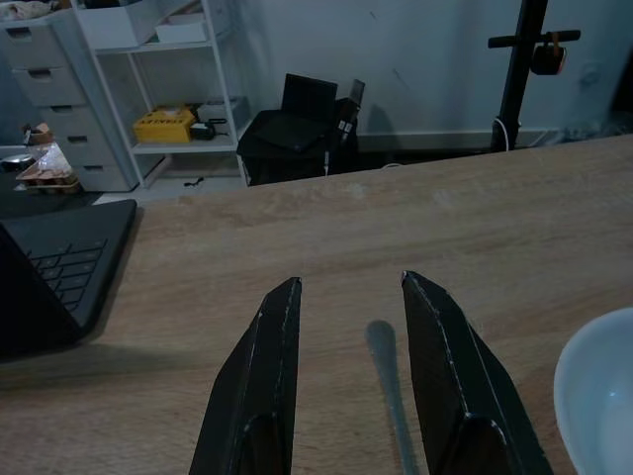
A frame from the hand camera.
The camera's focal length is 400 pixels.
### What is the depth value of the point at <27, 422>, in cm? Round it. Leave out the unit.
26

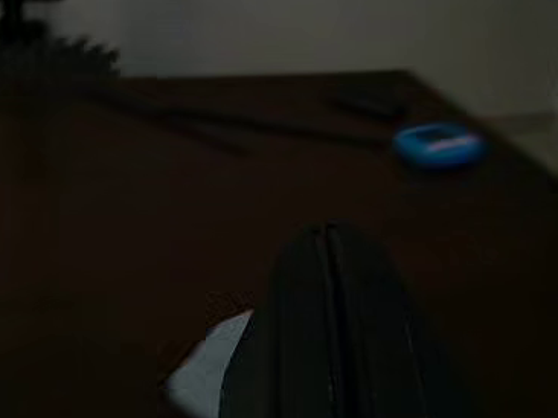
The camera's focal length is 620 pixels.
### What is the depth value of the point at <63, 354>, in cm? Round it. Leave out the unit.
32

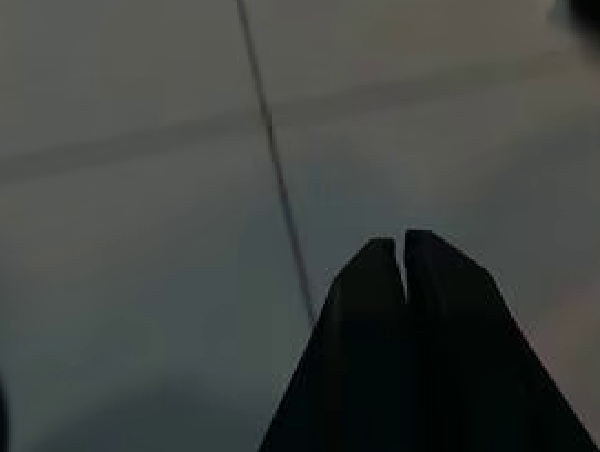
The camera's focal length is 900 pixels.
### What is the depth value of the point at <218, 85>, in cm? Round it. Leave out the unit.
67

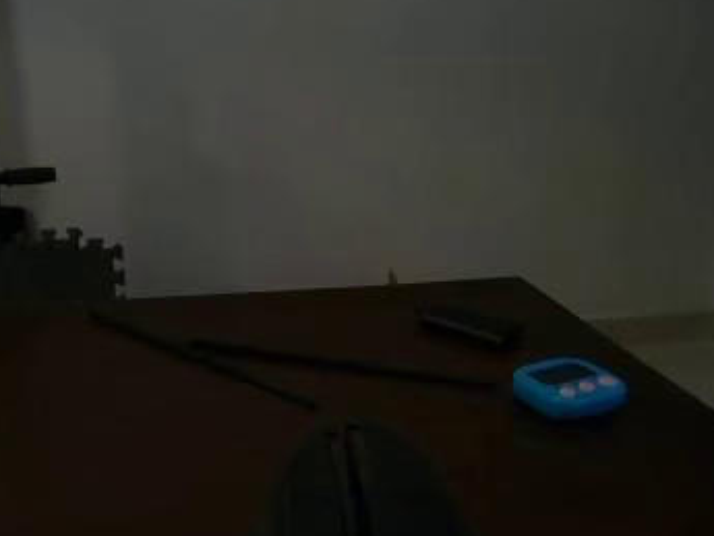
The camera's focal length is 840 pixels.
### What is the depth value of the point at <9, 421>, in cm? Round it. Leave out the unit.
50

